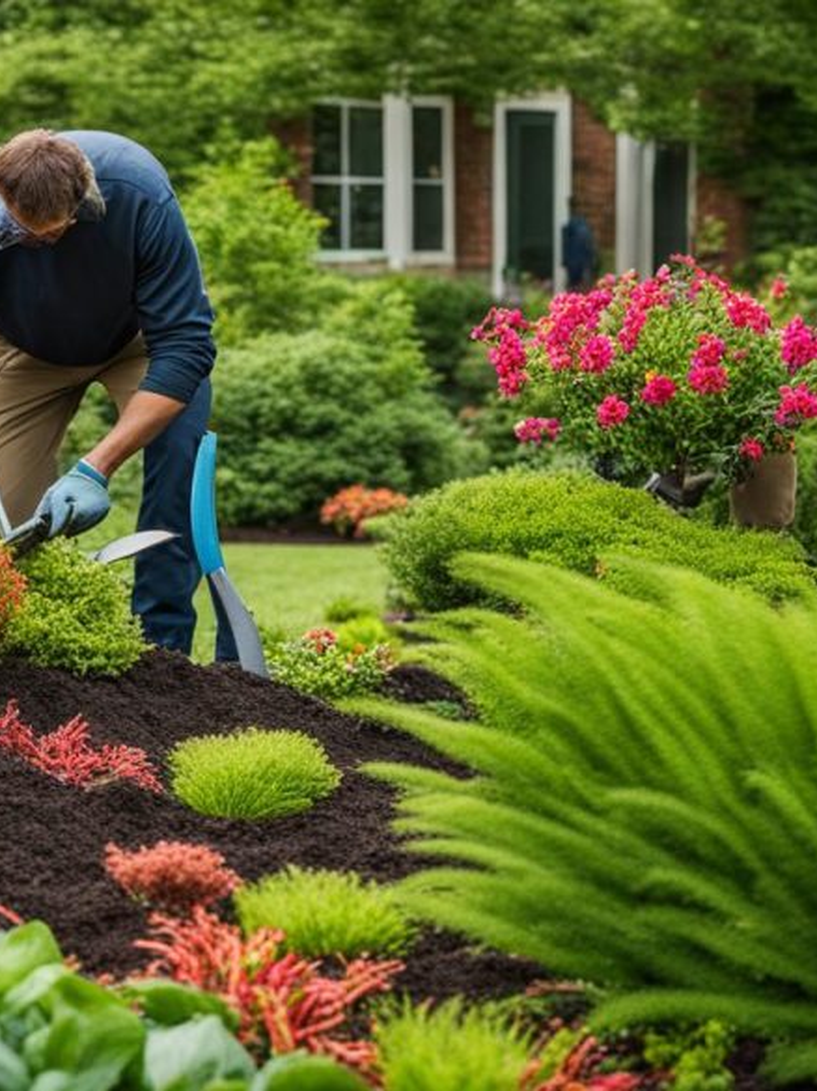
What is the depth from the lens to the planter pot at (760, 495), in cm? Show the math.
Edge pixels: (772, 452), (772, 530)
True size across the view ≈ 27.6 cm
Size in the image = 530 − 452 = 78 px
Focal length ≈ 2100 px
Depth = focal length × true size ÷ size in the image = 2100 × 27.6 ÷ 78 = 743.1 cm
